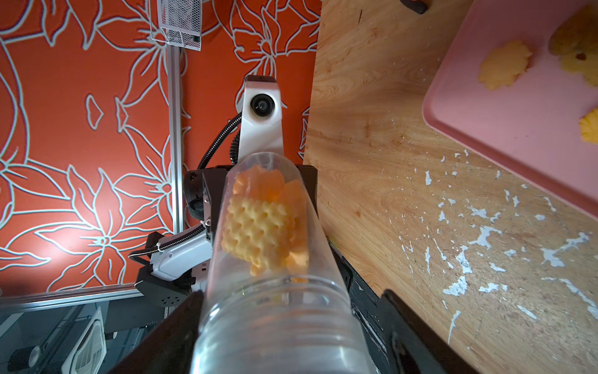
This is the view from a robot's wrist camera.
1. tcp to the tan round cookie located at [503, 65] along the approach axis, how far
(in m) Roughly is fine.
0.18 m along the approach axis.
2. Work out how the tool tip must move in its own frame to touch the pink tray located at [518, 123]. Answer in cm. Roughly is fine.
Move 23 cm to the right, 4 cm up and 16 cm forward.
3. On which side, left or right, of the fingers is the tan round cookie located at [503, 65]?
That's right.
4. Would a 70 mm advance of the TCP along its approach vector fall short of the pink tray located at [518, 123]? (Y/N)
Y
